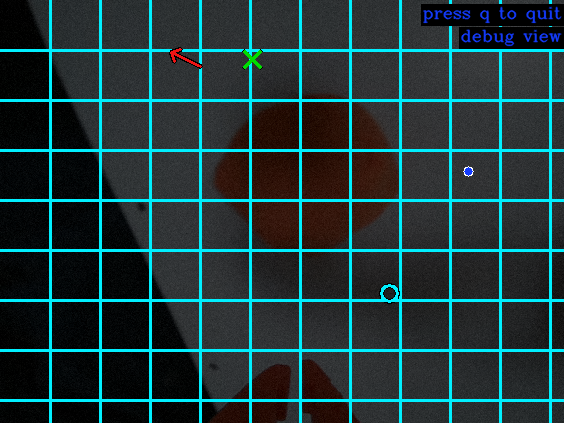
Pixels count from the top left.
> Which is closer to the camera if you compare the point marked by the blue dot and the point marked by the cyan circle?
The point marked by the blue dot.
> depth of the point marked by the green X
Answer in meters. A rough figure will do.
Approximately 0.19 m.
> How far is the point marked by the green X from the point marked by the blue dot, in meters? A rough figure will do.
Approximately 0.14 m.
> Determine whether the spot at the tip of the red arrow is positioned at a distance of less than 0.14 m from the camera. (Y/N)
N.
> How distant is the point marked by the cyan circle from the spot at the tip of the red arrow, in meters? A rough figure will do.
Approximately 0.22 m.
